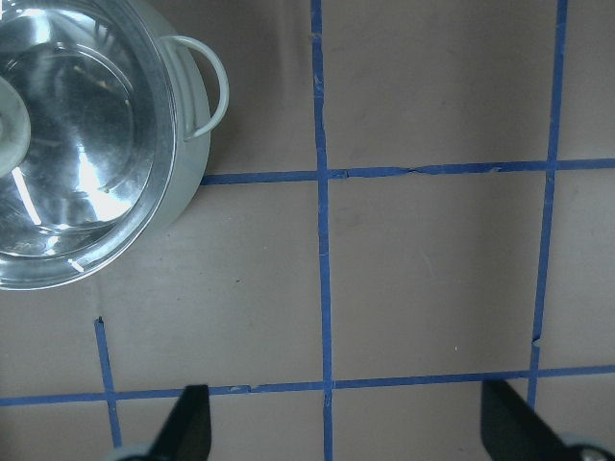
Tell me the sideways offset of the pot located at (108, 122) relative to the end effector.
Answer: Left 7.6 in.
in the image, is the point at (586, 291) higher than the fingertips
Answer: Yes.
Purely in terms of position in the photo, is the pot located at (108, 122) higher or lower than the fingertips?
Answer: Higher.
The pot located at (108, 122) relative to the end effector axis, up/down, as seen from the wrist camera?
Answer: Up 5.0 in.
